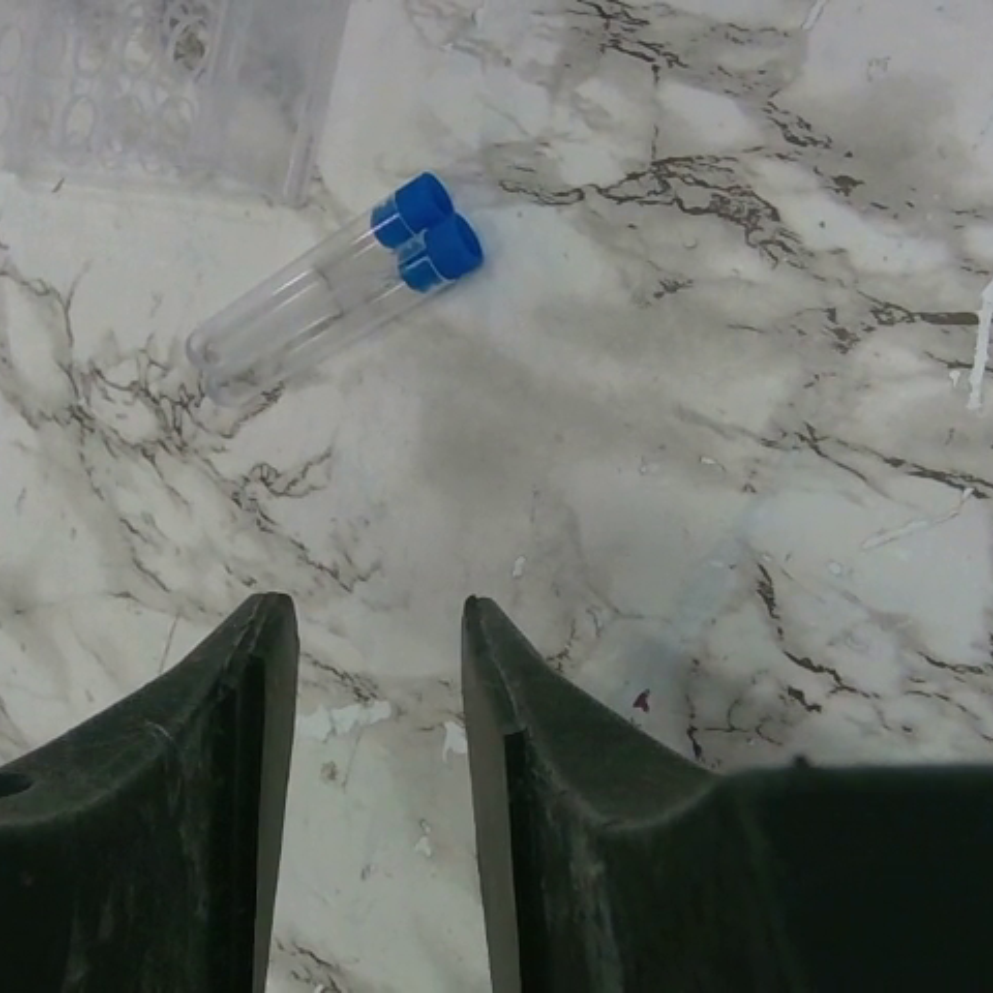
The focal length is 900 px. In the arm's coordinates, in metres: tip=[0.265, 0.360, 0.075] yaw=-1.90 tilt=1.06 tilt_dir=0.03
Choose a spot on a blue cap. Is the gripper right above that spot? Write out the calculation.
Blue cap: at (418, 205)
Spot straight below the gripper: (529, 605)
Error right in the picture: about -0.018 m
Error up in the picture: about 0.090 m
Picture right, in the arm's axes = (cos(yaw), sin(yaw)) = (cos(-1.90), sin(-1.90)) = (-0.323, -0.946)
Picture up, in the arm's axes = (-sin(yaw), cos(yaw)) = (0.946, -0.323)
Move = error right * picture right + error up * picture up = -0.018 * (-0.323, -0.946) + 0.090 * (0.946, -0.323) = (0.091, -0.012) m
Target = tip + move = (0.265, 0.360) + (0.091, -0.012) = (0.356, 0.348) m
Length of the move = sqrt(0.091^2 + (-0.012)^2) = 0.092 m
Lined up (within 0.02 m)? 0.092 >= 0.02, so no
